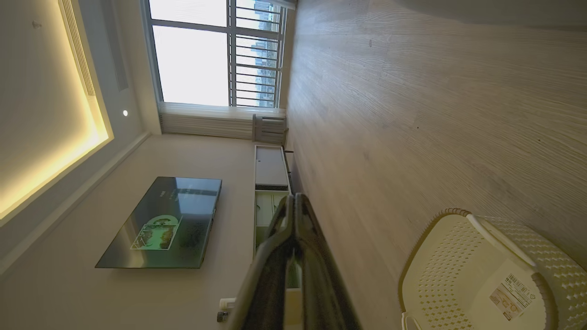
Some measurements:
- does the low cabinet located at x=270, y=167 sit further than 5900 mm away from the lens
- No
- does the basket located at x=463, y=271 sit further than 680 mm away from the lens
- No
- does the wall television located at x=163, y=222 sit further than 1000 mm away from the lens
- Yes
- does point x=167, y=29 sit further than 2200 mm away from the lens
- Yes
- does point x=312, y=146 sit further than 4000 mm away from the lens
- No
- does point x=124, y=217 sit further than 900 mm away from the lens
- Yes
